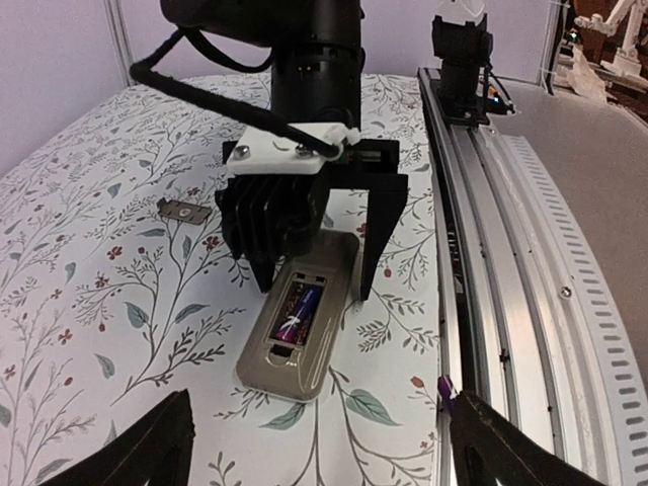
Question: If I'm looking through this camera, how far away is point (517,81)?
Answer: 63.2cm

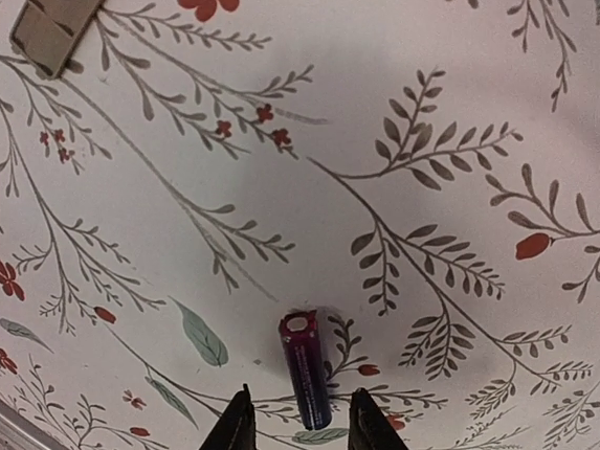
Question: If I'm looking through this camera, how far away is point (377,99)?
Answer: 7.2cm

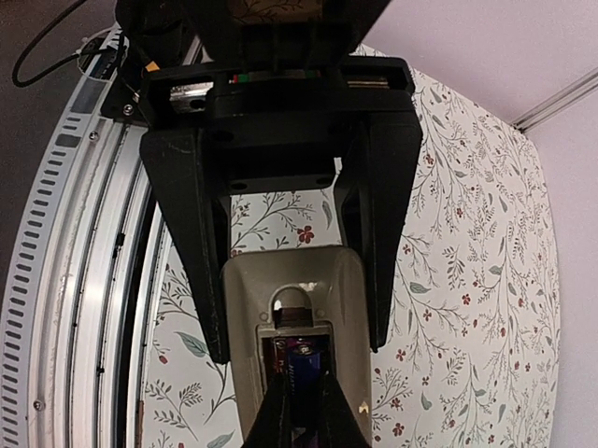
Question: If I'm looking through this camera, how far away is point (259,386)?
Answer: 9.3cm

